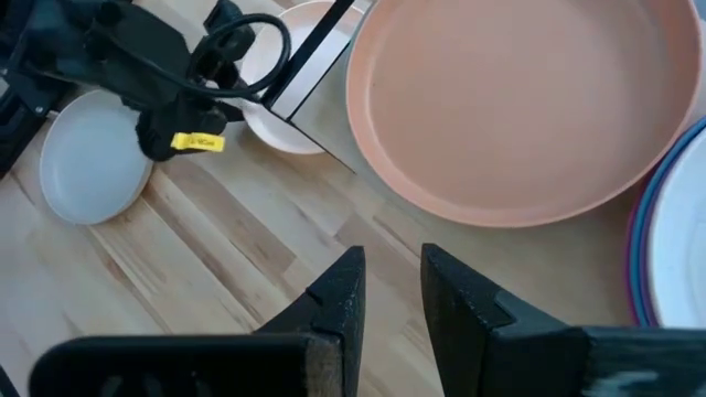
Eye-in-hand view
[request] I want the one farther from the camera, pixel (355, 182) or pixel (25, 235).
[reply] I think pixel (25, 235).
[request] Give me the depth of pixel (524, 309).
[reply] I'd estimate 6.6cm.
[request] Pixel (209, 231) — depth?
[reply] Looks like 44.2cm.
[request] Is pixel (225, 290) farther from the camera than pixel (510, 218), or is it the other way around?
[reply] Pixel (225, 290) is further.
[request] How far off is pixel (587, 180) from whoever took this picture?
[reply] Approximately 20.9cm.
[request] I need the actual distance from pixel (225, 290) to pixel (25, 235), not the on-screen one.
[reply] ~34.6cm
